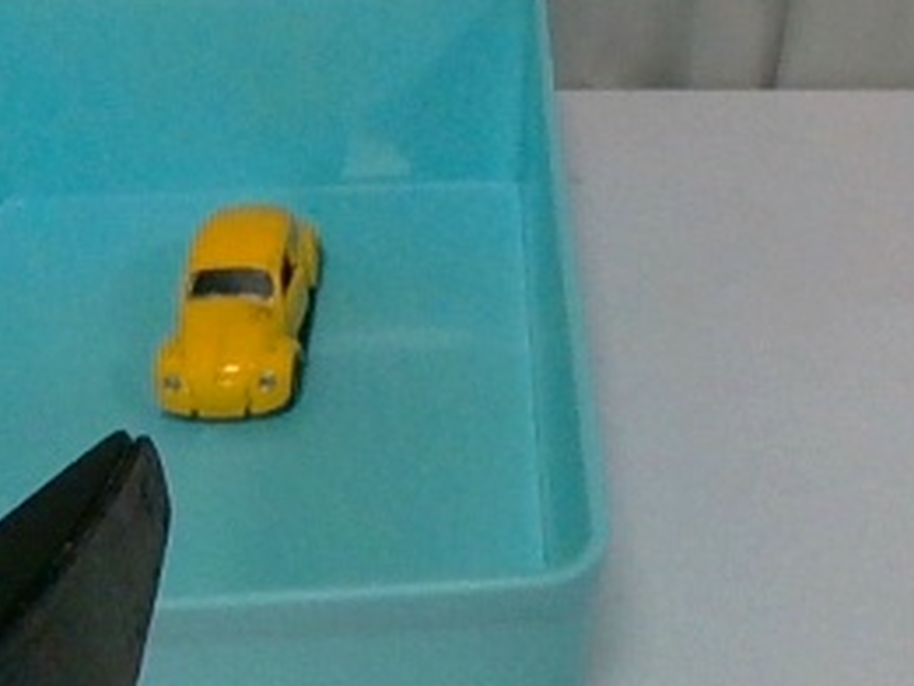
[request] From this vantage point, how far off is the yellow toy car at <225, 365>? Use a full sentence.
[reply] The yellow toy car at <225, 365> appears at a camera distance of 45.8 cm.
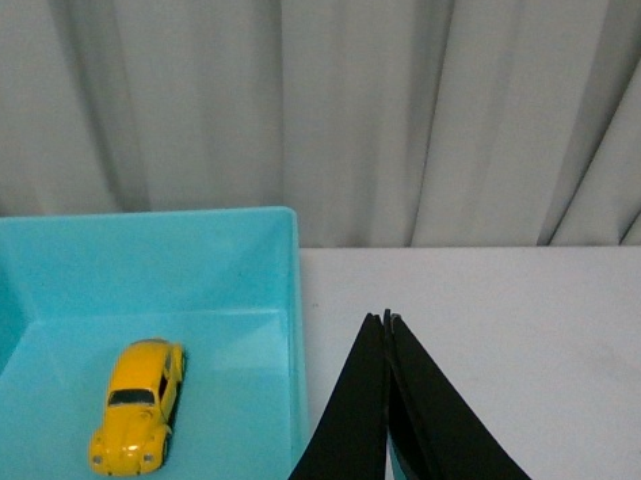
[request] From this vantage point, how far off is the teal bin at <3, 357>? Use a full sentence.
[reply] The teal bin at <3, 357> appears at a camera distance of 41.5 cm.
